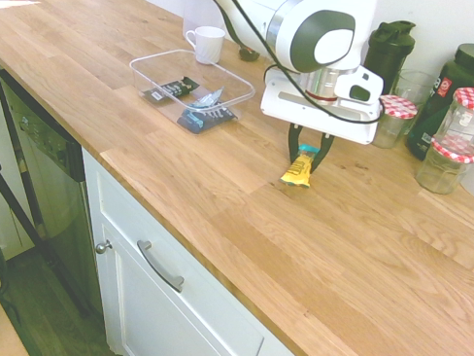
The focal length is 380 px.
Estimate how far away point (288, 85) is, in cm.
63.6
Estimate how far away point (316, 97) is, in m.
0.61
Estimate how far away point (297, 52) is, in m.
0.48
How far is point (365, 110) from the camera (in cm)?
58.9
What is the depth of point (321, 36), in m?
0.47
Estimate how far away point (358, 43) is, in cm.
54.4
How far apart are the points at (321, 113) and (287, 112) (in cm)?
5.7
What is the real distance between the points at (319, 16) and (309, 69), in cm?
6.9
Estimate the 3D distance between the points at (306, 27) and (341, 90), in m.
0.15
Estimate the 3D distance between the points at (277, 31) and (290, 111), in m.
0.19
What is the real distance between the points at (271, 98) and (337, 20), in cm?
20.8
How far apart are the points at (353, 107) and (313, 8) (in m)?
0.19
